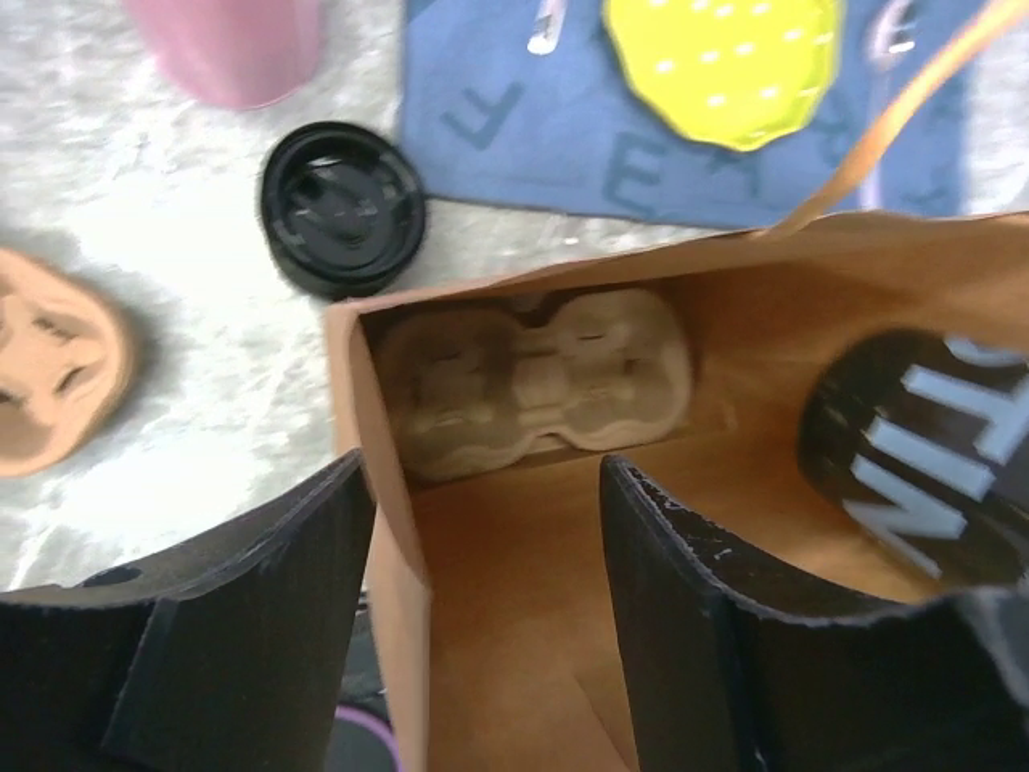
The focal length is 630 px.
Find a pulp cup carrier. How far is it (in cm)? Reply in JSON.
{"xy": [539, 378], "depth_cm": 41.8}
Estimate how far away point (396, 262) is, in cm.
35.2
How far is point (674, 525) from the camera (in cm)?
9.8
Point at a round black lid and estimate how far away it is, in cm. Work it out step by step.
Pixel: (341, 206)
Edges: (259, 210), (426, 210)
Span in pixels = 426 − 259 = 167 px
Physical span ≈ 8.8 cm
Distance from the camera = focal length × physical span ÷ span in pixels = 630 × 8.8 ÷ 167 = 33.2 cm
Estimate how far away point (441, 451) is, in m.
0.396
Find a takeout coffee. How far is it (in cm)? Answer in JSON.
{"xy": [917, 451], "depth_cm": 17.8}
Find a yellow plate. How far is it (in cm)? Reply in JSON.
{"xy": [724, 65], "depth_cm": 47.2}
